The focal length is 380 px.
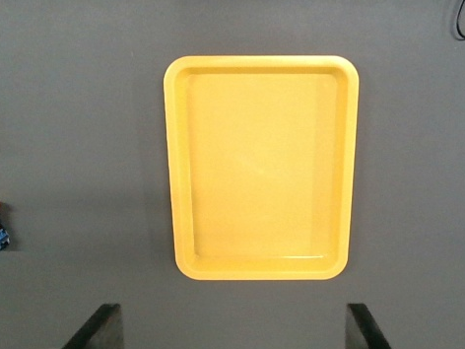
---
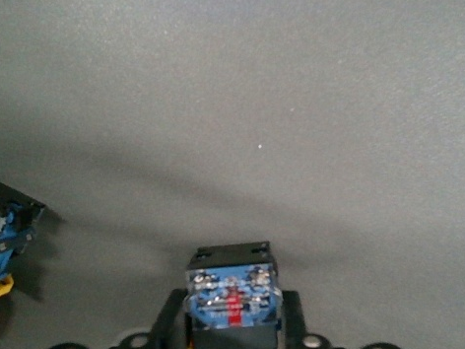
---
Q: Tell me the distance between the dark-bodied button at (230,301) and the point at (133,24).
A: 4.6 inches
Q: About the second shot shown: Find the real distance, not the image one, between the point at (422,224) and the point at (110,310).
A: 5.7 inches
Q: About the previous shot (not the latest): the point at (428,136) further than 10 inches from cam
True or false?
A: true
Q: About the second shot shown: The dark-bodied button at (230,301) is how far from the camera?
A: 5.5 inches
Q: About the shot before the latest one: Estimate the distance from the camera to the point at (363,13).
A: 20.1 inches
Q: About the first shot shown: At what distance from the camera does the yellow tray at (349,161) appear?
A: 21.1 inches
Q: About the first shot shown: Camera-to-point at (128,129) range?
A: 22.5 inches
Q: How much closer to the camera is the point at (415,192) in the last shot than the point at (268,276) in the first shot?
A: 16.9 inches
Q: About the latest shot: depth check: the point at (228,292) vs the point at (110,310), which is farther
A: the point at (110,310)
